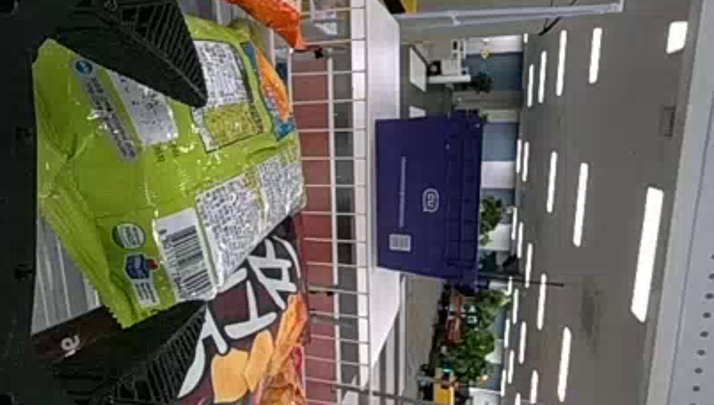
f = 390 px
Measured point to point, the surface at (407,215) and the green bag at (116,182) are 110.1 cm apart.
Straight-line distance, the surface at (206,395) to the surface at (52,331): 8.8 cm.
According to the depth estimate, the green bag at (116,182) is 17.4 cm from the camera.
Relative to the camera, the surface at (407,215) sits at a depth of 123.9 cm.
